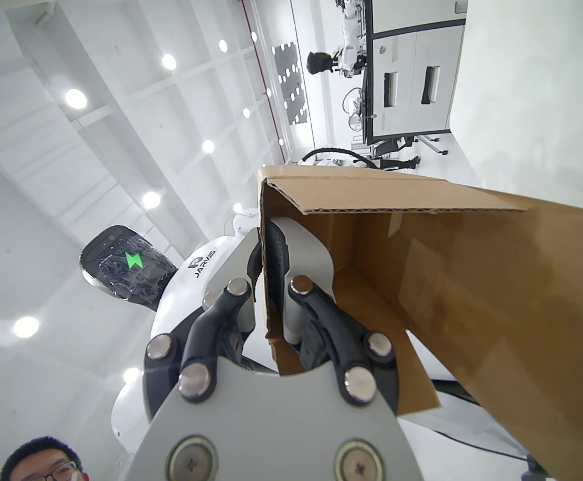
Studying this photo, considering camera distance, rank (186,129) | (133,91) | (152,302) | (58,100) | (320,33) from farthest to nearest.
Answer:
(320,33) → (186,129) → (133,91) → (58,100) → (152,302)

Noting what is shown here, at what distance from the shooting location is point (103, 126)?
119.53 inches

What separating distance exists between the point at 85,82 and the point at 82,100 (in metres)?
0.340

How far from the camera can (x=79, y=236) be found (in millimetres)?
2588

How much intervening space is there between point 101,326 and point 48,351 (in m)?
0.587

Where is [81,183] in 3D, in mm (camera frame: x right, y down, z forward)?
(-2513, -625, 2627)

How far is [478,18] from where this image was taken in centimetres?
34.8

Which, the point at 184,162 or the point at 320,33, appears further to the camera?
the point at 320,33

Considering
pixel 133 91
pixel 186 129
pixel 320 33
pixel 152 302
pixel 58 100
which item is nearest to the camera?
pixel 152 302

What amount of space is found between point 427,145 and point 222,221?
405.3cm

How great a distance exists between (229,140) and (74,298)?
4.137 m

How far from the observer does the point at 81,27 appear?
2.639 metres

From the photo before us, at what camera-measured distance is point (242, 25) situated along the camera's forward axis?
5.373 meters

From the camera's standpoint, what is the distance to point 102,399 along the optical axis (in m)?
2.717

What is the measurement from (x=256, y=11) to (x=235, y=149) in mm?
3671

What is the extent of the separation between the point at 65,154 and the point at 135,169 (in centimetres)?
95.3

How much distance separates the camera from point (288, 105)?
6.474 meters

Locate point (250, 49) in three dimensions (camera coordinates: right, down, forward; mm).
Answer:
(-854, -4952, 5658)

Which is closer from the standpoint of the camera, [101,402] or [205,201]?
[101,402]

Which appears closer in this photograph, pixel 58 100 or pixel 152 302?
pixel 152 302

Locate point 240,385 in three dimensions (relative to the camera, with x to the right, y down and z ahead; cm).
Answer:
(-1.2, 4.3, 6.0)

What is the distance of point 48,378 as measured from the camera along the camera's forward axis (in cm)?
225.6

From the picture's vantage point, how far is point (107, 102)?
3071 millimetres
